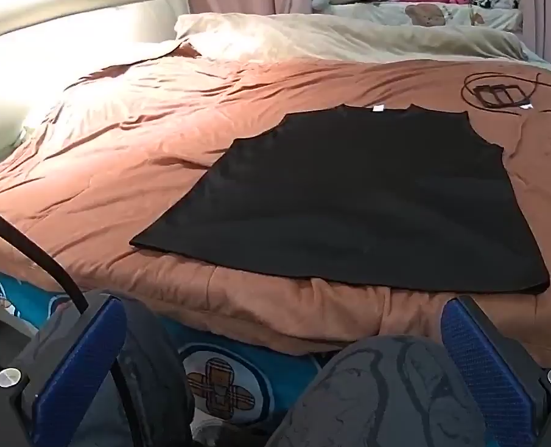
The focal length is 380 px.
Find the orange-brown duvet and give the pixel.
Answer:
[142, 145]

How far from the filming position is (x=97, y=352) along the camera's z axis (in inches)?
3.39

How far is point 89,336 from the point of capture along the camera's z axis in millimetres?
83

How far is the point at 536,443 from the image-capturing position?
4.9cm

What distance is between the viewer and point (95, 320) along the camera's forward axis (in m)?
0.088
